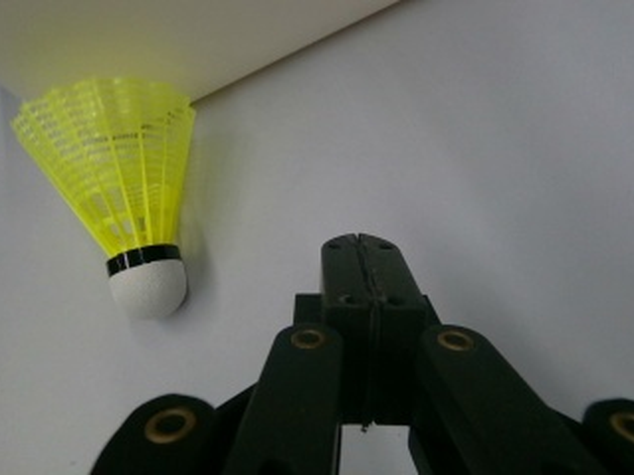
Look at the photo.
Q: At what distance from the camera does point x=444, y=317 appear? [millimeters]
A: 147 mm.
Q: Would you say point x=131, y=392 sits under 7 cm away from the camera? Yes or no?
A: No.
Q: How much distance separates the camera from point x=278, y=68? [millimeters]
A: 207 mm.
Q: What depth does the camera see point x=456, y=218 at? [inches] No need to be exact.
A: 6 in.
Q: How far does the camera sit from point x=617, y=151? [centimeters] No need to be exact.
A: 16 cm.
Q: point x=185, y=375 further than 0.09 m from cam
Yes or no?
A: Yes.
